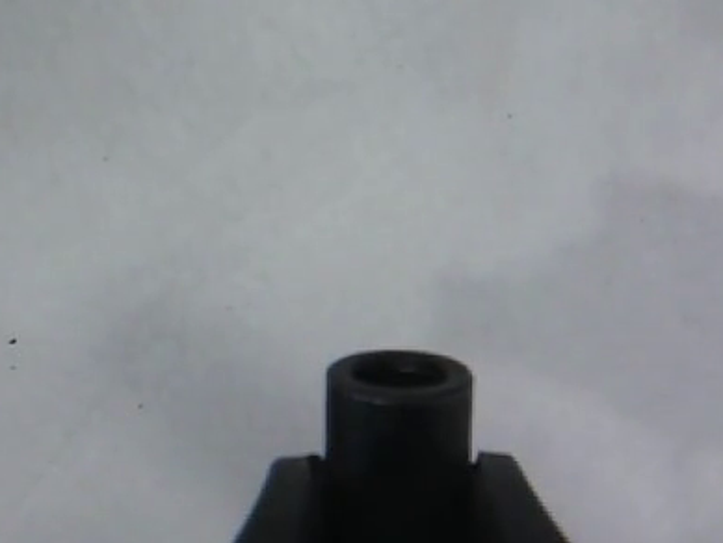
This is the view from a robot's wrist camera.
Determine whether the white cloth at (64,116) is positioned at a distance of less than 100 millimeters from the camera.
No.
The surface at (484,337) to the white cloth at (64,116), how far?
Around 119 millimeters.
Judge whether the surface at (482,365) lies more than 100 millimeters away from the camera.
Yes.
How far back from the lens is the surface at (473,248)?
It's about 231 millimeters away.
